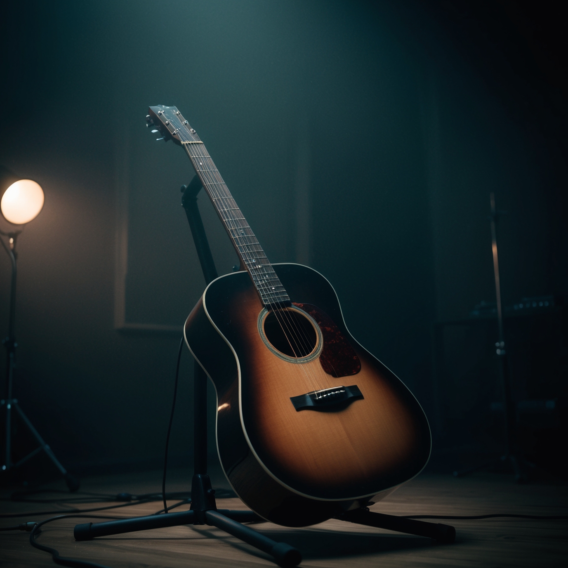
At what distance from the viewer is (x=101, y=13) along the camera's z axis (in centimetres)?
299

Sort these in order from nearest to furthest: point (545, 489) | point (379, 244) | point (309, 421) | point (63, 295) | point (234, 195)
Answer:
point (309, 421)
point (545, 489)
point (63, 295)
point (234, 195)
point (379, 244)

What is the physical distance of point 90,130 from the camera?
9.58 feet

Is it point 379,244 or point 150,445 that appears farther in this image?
point 379,244

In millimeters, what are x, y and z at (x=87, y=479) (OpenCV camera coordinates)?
(-878, 871, 2628)

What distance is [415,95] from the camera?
179 inches

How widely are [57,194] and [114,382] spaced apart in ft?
3.09

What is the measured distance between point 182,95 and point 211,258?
2056 mm

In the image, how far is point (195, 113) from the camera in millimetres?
3315

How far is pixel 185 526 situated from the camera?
5.14ft

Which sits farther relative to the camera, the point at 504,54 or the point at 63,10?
the point at 504,54

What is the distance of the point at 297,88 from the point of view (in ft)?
12.5

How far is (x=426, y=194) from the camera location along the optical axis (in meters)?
4.46

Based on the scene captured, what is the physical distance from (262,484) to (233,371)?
251mm

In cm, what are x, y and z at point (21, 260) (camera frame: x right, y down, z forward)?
(-119, -10, 265)

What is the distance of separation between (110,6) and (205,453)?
2.52m

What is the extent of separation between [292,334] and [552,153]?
3.81 meters

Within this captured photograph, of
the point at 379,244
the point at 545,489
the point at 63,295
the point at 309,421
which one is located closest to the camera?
the point at 309,421

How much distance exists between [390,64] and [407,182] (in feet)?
3.03

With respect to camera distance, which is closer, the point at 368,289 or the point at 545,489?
the point at 545,489

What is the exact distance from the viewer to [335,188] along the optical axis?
391 centimetres

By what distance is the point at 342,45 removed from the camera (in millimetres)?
4152

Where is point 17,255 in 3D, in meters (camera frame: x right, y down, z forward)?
(-1.20, -0.13, 2.64)
